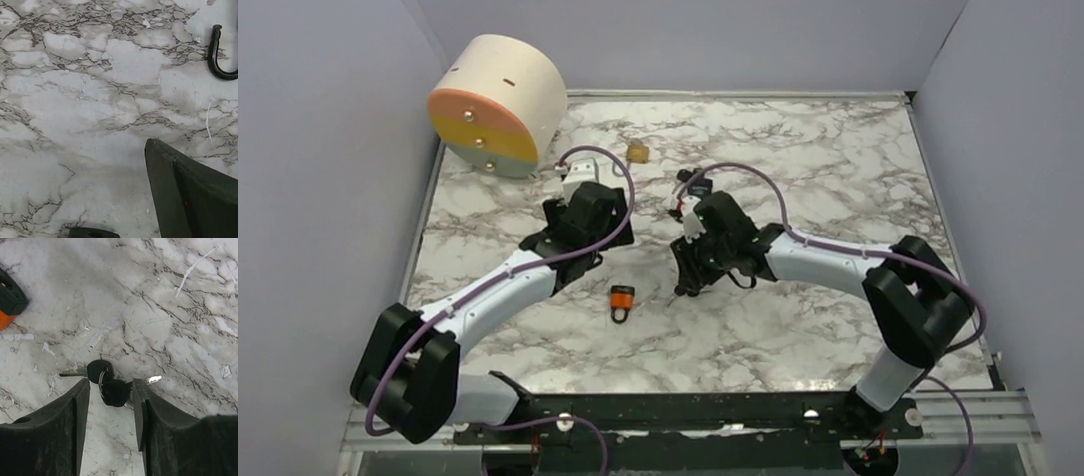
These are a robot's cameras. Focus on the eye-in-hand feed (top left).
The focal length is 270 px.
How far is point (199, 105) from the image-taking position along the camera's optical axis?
0.281 metres

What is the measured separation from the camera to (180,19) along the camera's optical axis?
0.910 feet

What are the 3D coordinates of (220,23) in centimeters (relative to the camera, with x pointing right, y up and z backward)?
(10.2, 9.7, -29.0)

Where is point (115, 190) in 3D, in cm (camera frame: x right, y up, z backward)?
(-0.3, -6.6, -25.7)

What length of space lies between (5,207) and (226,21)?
11.03 inches

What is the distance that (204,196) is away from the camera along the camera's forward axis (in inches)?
3.41

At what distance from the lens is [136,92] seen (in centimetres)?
26.3

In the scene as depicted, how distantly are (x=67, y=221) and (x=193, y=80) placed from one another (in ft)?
0.593

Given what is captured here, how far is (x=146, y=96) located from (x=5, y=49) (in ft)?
0.450

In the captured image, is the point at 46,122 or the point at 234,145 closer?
the point at 46,122

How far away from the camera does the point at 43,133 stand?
0.239 m

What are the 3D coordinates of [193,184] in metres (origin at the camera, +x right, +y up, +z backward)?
(0.024, -0.021, -0.094)

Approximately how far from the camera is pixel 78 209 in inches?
9.72

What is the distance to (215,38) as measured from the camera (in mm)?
277

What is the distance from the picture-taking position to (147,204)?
265 millimetres

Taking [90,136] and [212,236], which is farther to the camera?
[90,136]

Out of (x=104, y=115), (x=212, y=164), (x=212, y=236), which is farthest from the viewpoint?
(x=212, y=164)

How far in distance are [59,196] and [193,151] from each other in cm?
13.5

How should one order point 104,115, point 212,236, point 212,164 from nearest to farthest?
point 212,236, point 104,115, point 212,164

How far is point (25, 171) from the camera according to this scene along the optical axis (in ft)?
0.768

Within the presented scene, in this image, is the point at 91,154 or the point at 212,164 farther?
the point at 212,164

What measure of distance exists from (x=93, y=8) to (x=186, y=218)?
0.695 ft

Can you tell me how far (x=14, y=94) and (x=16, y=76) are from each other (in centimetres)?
1.6
